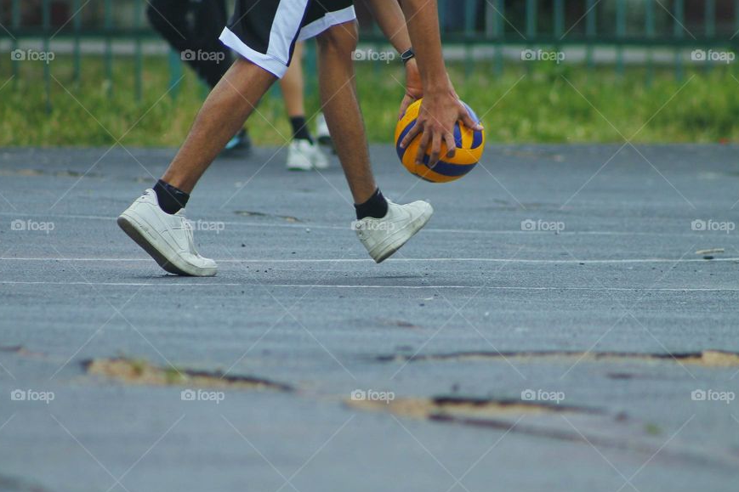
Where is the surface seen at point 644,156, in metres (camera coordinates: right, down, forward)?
(1.93, -0.63, 21.66)

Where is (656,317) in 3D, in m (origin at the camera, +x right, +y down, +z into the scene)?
(0.82, 0.20, 8.80)

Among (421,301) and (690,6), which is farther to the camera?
(690,6)

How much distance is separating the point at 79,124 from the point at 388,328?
1439cm

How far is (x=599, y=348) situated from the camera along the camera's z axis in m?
7.66

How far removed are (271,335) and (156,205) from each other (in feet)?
6.40

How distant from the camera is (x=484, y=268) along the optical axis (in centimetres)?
1108

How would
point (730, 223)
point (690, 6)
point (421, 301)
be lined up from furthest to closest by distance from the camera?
point (690, 6)
point (730, 223)
point (421, 301)

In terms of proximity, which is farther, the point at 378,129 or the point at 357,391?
the point at 378,129

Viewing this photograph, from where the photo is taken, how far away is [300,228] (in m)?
13.6

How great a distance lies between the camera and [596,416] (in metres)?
6.22

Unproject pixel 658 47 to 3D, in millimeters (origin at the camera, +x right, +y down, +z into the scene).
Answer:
(2554, -1758, 27182)

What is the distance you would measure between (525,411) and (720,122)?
1865 cm

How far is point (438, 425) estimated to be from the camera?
601cm

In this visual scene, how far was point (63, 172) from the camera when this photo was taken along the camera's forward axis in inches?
710

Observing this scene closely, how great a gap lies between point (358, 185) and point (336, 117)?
10.0 inches

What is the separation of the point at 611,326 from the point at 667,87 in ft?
56.9

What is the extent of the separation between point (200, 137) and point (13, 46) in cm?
1570

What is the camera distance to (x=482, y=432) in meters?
5.93

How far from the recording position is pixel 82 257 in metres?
11.1

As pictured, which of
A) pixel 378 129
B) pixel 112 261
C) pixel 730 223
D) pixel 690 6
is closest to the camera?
pixel 112 261

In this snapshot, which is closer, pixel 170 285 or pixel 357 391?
pixel 357 391

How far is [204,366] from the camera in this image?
6905mm
